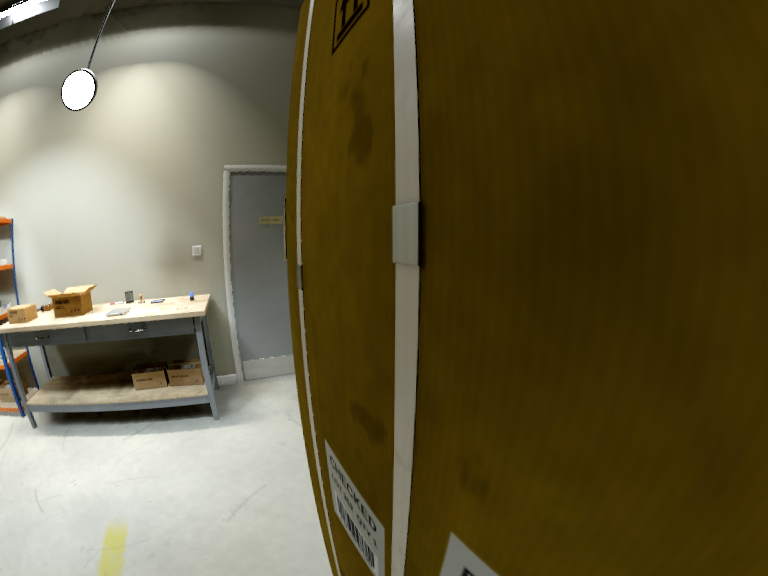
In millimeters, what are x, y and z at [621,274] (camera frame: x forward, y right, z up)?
(73, 71, 4)

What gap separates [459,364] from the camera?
5.67 inches

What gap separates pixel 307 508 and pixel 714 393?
175.2cm

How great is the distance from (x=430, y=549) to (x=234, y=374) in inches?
116.38

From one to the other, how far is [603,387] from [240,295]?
2.887 metres

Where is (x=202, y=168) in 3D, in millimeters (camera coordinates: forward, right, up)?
(2262, -1609, 1060)

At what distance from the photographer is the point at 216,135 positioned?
7.421 feet

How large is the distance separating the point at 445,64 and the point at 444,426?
194 millimetres

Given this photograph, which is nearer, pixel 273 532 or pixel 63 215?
pixel 273 532

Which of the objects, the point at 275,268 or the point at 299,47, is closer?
the point at 299,47

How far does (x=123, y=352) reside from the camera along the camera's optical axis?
6.871 feet

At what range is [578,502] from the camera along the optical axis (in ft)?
0.265

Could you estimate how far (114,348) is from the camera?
2044 mm

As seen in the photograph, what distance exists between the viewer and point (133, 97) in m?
1.770

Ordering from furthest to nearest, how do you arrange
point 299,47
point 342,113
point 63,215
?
point 63,215, point 299,47, point 342,113

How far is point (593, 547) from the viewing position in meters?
0.069

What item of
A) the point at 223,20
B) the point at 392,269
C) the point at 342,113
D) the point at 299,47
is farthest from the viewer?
the point at 223,20

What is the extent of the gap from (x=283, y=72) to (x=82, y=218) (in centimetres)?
236.5

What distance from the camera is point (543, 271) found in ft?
0.326

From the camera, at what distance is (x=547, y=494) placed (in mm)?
94

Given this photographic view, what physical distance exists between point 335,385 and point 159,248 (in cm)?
270.5

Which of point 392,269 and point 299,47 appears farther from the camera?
point 299,47

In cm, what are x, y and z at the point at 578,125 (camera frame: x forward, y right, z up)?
(7.7, 6.4, 5.3)
